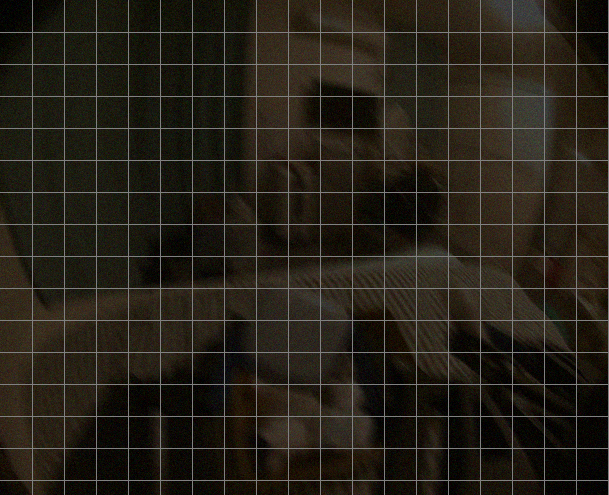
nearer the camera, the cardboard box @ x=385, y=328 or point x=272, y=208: cardboard box @ x=385, y=328
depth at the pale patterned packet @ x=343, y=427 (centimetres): 22
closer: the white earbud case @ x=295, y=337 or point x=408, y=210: white earbud case @ x=295, y=337
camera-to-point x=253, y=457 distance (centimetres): 17
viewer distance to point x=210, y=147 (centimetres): 186
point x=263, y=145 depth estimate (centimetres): 189
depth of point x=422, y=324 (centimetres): 40
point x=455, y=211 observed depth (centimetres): 228
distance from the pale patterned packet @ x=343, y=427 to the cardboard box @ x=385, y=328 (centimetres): 15
